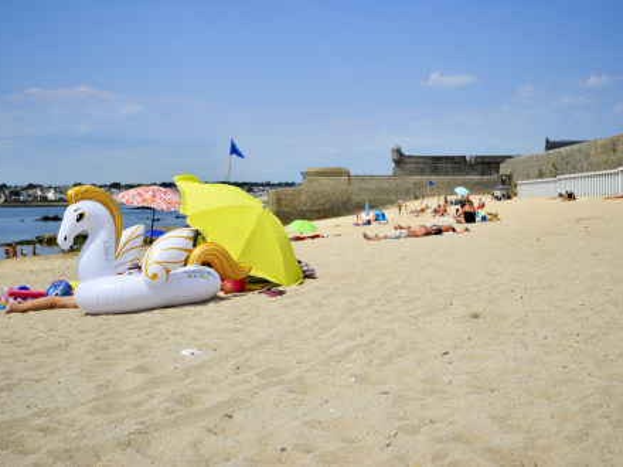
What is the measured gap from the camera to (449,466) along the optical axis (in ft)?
8.00

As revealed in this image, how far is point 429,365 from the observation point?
3.75m

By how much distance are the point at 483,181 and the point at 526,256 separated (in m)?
30.0

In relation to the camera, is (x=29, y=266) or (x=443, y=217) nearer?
(x=29, y=266)

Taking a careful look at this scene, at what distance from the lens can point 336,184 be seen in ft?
127

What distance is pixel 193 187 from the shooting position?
7.56 meters

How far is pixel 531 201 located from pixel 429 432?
2219 cm

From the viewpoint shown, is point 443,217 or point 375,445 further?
point 443,217

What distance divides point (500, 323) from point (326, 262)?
5609 mm

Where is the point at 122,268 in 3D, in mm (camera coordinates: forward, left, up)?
(6817, 2619, -481)

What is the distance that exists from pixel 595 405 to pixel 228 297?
4.86 meters

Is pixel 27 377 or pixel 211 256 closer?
pixel 27 377

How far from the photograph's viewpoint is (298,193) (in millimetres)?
38432

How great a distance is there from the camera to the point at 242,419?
3050 mm

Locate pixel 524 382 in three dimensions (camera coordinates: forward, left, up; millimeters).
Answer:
(3331, -1436, -1007)

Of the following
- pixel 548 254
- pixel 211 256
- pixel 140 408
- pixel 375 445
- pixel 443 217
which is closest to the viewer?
pixel 375 445

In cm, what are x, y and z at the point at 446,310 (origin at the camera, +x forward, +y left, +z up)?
(530, -145, -83)

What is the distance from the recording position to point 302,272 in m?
8.12

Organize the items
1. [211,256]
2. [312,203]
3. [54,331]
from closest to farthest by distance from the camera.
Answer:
[54,331] → [211,256] → [312,203]

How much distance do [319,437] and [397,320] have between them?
245 centimetres

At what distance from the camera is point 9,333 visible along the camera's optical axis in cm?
546

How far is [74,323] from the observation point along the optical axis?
577cm

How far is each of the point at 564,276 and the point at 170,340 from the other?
5.10m
